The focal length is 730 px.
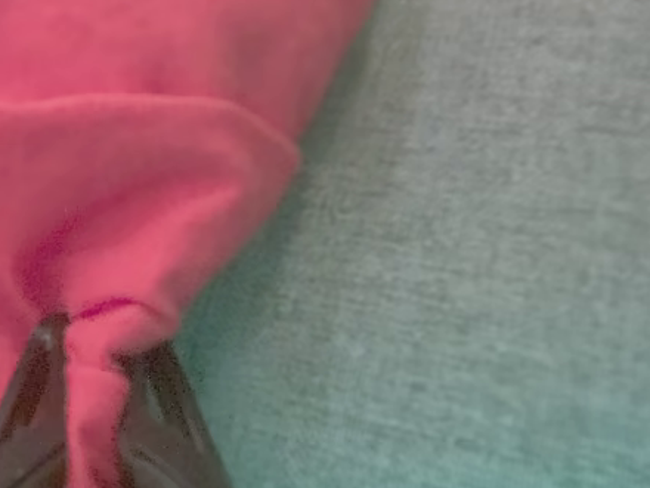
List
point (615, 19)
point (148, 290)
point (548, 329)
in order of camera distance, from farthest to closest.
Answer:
point (615, 19), point (548, 329), point (148, 290)

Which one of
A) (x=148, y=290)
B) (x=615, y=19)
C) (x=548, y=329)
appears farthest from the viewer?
(x=615, y=19)

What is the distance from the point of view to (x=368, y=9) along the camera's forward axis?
0.391 feet

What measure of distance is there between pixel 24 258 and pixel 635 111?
8.5 centimetres

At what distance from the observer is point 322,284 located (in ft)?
0.350

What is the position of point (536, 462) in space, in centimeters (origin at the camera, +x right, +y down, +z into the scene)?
(2.3, 2.5, 9.4)

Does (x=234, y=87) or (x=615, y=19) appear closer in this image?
(x=234, y=87)

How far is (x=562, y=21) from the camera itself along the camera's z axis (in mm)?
125

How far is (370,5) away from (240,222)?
0.048 m

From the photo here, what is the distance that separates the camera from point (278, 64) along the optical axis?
0.103 m

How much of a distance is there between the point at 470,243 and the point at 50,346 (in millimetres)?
58

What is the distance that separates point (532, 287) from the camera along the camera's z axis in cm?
10.4

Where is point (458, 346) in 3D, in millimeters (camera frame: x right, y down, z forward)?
(16, 13, 101)

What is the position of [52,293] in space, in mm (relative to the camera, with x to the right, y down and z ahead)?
(-33, 6, 87)

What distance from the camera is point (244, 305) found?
0.106m

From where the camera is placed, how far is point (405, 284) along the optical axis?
0.347 ft

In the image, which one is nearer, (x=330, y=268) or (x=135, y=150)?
(x=135, y=150)

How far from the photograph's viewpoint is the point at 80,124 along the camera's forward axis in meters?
0.084

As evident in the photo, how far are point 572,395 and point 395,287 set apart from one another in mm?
24

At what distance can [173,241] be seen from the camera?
0.085 metres

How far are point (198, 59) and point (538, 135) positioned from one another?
1.97 inches
